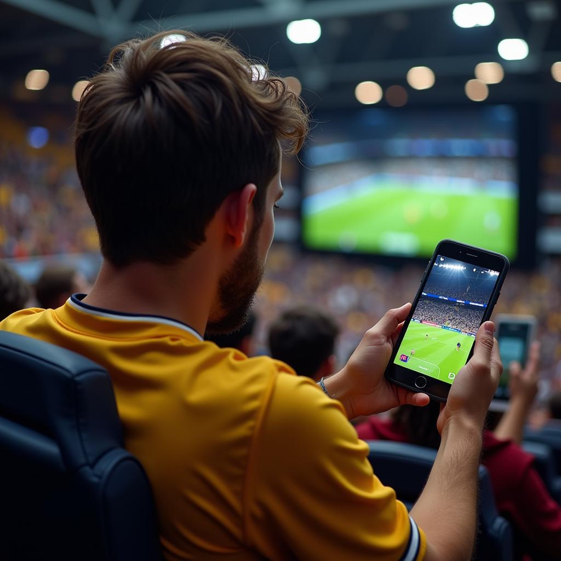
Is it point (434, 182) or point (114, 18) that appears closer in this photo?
point (114, 18)

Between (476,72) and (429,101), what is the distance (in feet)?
5.54

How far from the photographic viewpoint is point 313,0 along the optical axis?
7.80 meters

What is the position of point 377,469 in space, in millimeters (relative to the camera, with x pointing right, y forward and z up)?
(272, 1683, -531)

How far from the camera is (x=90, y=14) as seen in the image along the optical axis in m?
8.63

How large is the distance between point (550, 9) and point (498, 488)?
7784 mm

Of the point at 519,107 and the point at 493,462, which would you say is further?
the point at 519,107

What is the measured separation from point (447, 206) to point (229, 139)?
40.0 ft

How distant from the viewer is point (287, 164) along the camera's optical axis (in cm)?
1476

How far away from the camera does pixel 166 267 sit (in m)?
0.95

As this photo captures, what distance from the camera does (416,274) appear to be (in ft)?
43.6

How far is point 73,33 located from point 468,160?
762 cm

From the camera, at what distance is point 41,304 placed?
10.7 ft

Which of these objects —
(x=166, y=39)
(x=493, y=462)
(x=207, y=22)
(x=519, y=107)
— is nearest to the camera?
(x=166, y=39)

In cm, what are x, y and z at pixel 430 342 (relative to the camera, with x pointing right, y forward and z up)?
(35, 141, -15)

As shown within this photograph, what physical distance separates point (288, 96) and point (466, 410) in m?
0.65

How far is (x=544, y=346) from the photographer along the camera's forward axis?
11594 millimetres

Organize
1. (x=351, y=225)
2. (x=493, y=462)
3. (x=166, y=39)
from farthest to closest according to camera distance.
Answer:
(x=351, y=225) > (x=493, y=462) > (x=166, y=39)

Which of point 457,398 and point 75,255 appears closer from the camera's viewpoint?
point 457,398

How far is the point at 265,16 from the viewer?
26.7 feet

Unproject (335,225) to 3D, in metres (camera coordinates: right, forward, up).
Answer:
(1.22, 13.41, 1.22)

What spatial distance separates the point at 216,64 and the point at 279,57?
39.5 ft

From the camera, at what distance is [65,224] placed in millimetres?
13570
